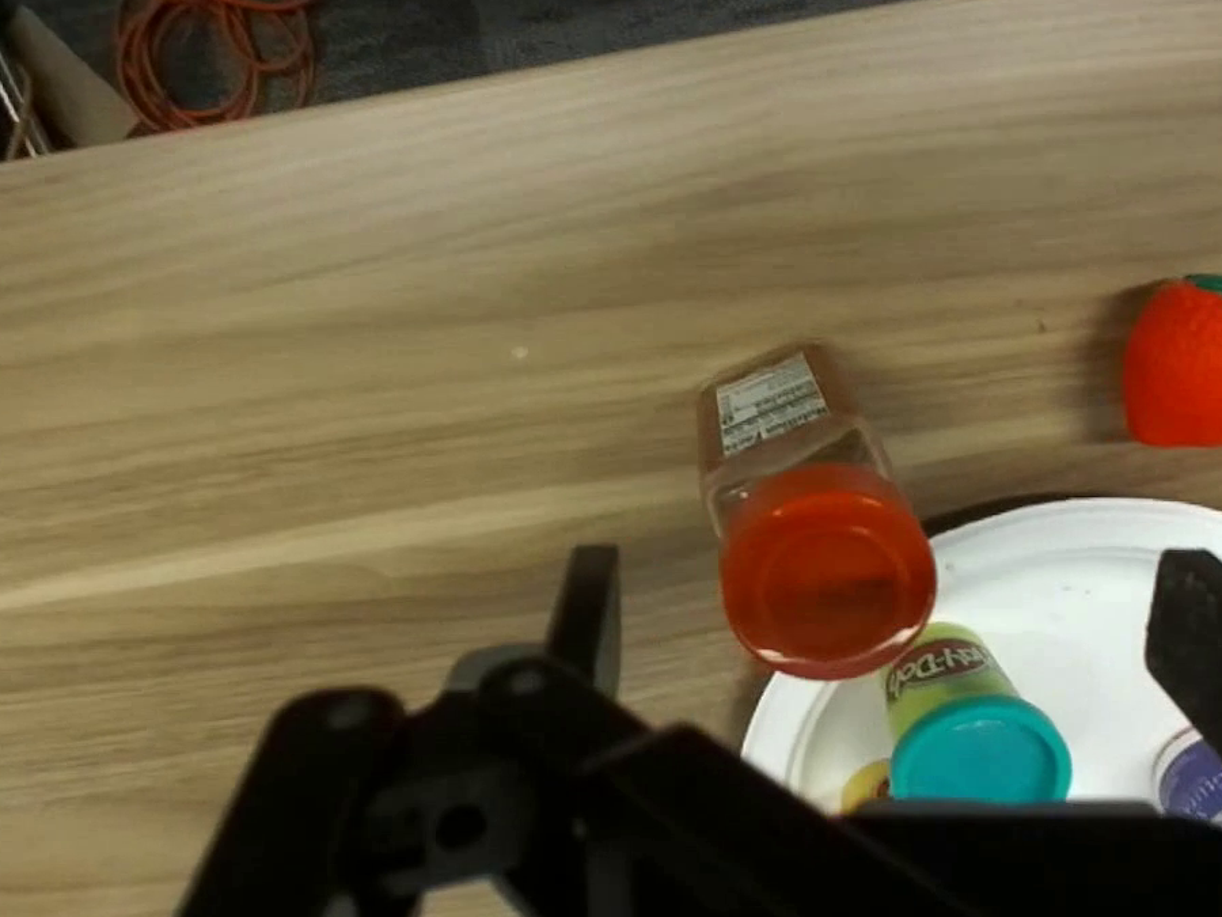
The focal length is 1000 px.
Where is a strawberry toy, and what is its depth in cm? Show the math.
Location: (1213, 367)
Edges: (1217, 275), (1217, 446)
Size in the image = 446 - 275 = 171 px
Actual size ≈ 4.5 cm
Depth = focal length × actual size / size in the image = 1000 × 4.5 / 171 = 26.3 cm
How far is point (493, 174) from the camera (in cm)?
27.4
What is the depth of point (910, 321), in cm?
29.0
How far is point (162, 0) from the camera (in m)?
1.22
